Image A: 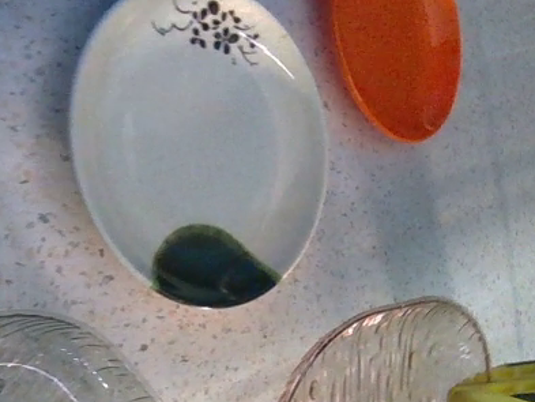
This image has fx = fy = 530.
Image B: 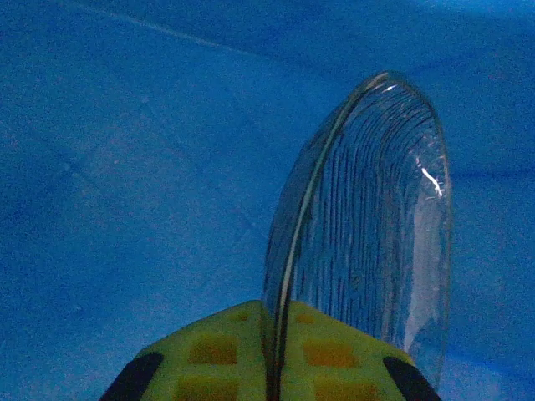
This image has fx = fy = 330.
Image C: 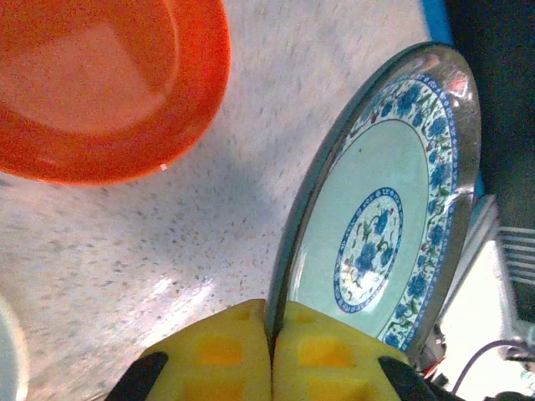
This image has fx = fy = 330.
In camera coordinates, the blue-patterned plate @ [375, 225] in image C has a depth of 5.5 in.
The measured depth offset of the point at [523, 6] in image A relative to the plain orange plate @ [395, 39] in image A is 6.9 in.
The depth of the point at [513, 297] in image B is 5.8 in.
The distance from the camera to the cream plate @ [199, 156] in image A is 10.2 in.
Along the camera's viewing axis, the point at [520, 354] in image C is 22.4 in out.
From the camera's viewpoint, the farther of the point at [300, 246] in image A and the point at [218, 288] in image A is the point at [300, 246] in image A.
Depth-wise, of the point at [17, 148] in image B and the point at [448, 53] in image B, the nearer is the point at [17, 148] in image B.
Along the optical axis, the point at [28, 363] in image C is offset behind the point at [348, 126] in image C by 3.2 in.
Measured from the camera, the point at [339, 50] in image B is 6.1 in away.
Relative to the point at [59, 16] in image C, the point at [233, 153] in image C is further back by 2.5 in.
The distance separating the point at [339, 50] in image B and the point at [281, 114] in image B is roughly 1.6 in.
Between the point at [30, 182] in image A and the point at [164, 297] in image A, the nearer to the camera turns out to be the point at [30, 182] in image A.
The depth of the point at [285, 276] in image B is 2.6 in.
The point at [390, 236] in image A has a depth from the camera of 14.8 in.
